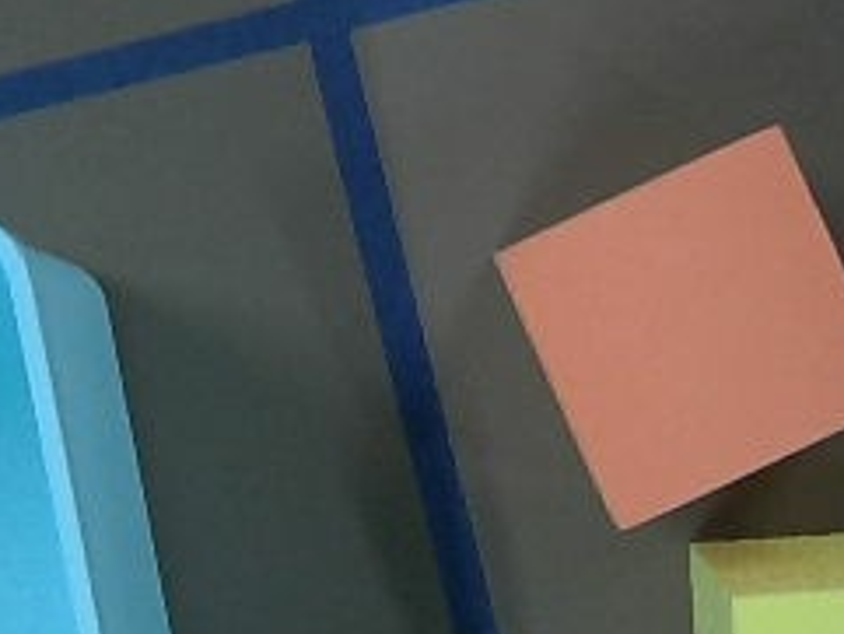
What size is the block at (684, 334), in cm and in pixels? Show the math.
Real size: about 6.3 cm
Edge pixels: (557, 392), (841, 263)
Size in the image = sqrt((841 - 557)^2 + (392 - 263)^2) = 312 px
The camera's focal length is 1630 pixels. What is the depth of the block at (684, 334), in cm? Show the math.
Distance = focal length * real size / size in the image = 1630 * 6.3 / 312 = 32.9 cm
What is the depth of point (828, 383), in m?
0.327
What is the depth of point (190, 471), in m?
0.388
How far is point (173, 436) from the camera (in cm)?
38.8
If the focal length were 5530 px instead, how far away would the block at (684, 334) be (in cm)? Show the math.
Distance = focal length * real size / size in the image = 5530 * 6.3 / 312 = 111.7 cm
